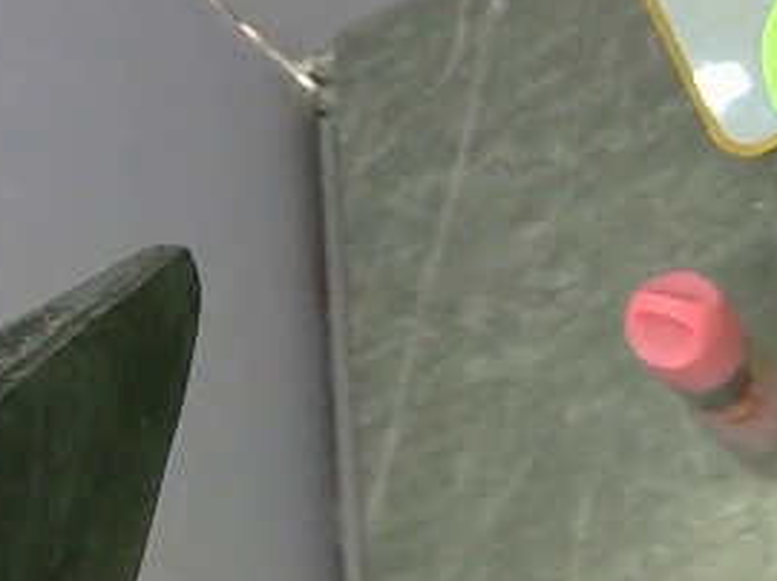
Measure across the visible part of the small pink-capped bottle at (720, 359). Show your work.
True size ≈ 3.6 cm
Endpoints: (682, 395), (748, 334)
Size in the image = √((748 − 682)² + (395 − 334)²) = 90 px
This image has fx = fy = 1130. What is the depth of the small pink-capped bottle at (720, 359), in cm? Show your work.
Distance = focal length × true size / size in the image = 1130 × 3.6 / 90 = 45.2 cm
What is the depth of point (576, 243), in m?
0.64
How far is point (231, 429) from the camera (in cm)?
60.4
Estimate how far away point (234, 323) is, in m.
0.65
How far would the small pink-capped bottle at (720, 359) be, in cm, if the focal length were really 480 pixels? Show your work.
Distance = focal length × true size / size in the image = 480 × 3.6 / 90 = 19.2 cm
